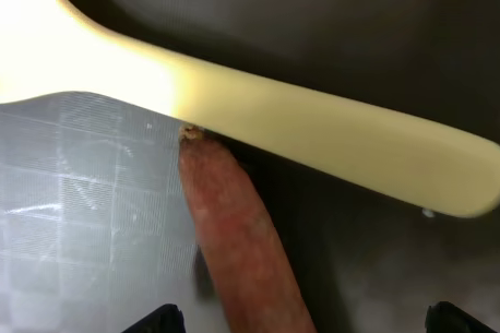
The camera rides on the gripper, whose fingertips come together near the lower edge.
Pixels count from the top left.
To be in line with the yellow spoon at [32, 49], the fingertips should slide 2.1 inches to the left.
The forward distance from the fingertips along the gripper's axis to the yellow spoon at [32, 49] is 0.2 inches.
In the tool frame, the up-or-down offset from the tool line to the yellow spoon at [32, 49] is 2.7 inches up.
